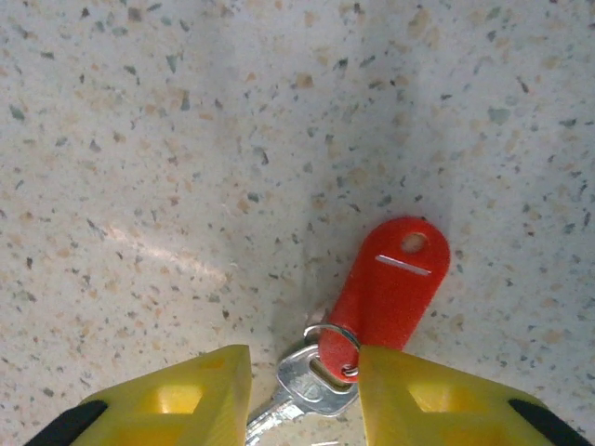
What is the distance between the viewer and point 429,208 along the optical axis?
8.6cm

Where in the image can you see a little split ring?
(347,332)

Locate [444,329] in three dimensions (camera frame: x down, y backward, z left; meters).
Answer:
(0.027, -0.096, -0.039)

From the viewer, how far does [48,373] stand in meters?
0.12

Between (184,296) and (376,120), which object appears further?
(184,296)

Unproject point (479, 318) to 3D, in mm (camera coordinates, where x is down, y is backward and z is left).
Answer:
(24, -94, -47)

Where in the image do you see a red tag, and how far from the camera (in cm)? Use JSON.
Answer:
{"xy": [394, 279], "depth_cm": 8.8}

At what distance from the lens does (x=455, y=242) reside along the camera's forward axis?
0.289ft

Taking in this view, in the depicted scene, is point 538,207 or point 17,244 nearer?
point 538,207

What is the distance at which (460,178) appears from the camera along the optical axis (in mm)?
83

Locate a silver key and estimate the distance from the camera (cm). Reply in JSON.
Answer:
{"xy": [302, 385], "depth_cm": 10.6}

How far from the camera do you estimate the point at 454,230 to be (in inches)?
3.43

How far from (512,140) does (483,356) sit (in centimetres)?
5.7

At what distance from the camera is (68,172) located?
0.09 meters

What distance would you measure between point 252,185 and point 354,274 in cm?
3.4

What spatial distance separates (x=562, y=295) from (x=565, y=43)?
57mm

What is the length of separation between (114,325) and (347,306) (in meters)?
0.07

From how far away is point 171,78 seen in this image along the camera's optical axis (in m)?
0.08

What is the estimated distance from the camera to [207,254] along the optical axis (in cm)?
9.7
